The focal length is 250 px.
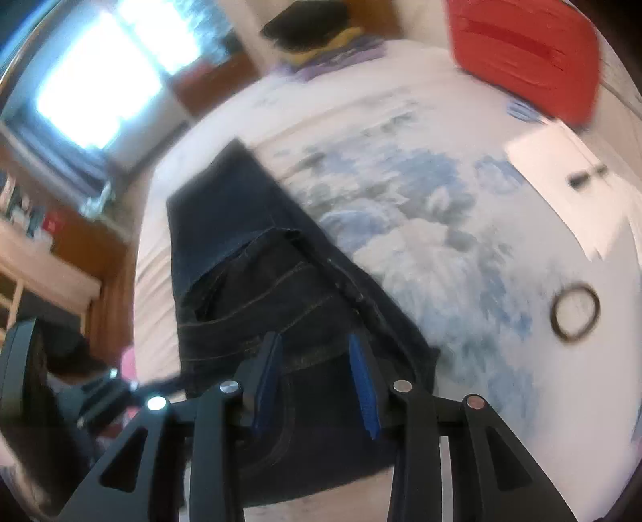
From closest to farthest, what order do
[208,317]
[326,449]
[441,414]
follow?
[441,414], [326,449], [208,317]

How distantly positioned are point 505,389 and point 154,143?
3.929 meters

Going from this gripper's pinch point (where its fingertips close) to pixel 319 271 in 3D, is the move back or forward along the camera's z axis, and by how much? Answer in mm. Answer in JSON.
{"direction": "forward", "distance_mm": 42}

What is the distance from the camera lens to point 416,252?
0.160 m

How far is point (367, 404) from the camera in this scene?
0.075m

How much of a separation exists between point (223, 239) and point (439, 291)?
0.187 meters

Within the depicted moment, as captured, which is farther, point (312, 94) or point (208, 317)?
point (312, 94)

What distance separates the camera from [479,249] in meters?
0.144

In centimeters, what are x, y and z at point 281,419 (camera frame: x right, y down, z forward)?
(-2.0, 9.4, 13.6)

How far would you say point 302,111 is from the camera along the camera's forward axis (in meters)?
0.295

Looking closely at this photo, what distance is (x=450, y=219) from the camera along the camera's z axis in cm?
16.1

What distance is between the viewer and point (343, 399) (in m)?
0.131

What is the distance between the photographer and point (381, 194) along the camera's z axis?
7.46 inches

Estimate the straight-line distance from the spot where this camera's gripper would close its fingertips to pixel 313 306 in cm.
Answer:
3.0

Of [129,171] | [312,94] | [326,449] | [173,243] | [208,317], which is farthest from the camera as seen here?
[129,171]

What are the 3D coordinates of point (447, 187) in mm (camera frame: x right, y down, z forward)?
(110, -69, 173)

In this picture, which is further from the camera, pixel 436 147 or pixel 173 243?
pixel 173 243

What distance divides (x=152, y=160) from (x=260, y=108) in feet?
11.258

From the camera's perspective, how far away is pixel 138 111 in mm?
2083

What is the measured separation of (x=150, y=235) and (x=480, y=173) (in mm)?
393

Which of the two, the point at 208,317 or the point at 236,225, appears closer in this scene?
the point at 208,317

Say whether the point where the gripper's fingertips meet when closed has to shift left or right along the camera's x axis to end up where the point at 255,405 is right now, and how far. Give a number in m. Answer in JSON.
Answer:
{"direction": "left", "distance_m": 0.019}

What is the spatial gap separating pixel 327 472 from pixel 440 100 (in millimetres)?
387

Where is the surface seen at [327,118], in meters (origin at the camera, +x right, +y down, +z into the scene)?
(0.017, -0.191, 0.266)

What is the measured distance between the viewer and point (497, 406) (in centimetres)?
10.0

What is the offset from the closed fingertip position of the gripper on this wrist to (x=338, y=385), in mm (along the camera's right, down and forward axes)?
(14, 32, 6)

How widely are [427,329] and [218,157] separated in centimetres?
33.4
